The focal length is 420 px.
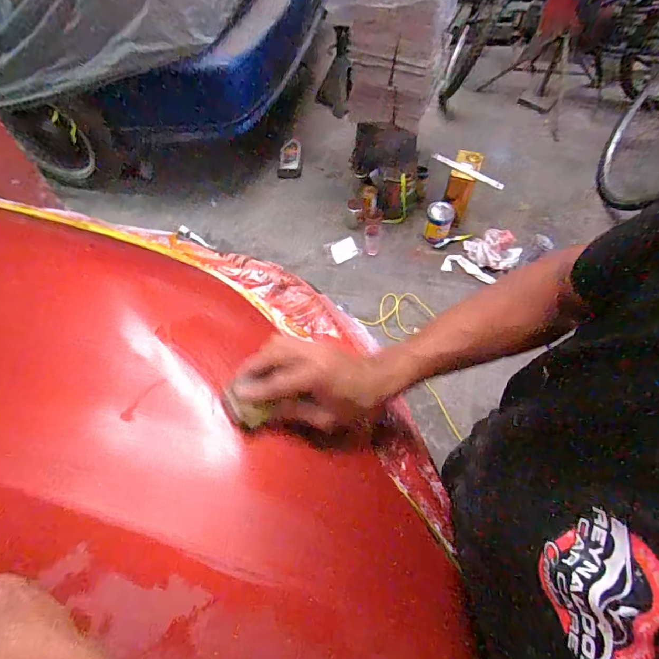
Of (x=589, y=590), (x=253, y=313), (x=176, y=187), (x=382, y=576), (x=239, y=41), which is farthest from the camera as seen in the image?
(x=176, y=187)

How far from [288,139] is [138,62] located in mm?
661

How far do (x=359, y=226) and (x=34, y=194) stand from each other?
1295 mm

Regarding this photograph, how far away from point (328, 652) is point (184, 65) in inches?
72.20

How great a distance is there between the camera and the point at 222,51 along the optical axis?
5.091ft

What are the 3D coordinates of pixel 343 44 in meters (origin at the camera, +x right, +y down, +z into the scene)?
(0.054, -1.055, 1.586)

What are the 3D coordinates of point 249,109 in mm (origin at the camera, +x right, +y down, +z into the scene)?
(-338, -935, 1816)

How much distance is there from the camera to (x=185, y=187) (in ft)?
6.242

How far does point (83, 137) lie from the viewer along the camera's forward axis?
1686 millimetres

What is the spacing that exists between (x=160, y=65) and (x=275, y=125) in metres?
0.511

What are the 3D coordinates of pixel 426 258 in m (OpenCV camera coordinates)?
(0.410, -0.298, 1.759)

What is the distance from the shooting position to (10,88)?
5.000ft

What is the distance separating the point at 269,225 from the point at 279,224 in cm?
4.2

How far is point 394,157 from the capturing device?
5.791ft

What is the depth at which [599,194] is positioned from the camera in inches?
72.42

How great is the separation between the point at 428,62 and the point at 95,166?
4.483 feet

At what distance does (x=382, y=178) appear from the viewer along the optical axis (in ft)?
5.860

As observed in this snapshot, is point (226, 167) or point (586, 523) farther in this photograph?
point (226, 167)

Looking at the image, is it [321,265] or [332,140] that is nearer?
[321,265]

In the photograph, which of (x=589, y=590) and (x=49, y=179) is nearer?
(x=589, y=590)

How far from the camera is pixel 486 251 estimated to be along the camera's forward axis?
1.719 m

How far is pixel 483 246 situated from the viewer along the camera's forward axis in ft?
5.660

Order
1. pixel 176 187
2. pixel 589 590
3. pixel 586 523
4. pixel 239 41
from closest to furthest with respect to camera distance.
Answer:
pixel 589 590 < pixel 586 523 < pixel 239 41 < pixel 176 187
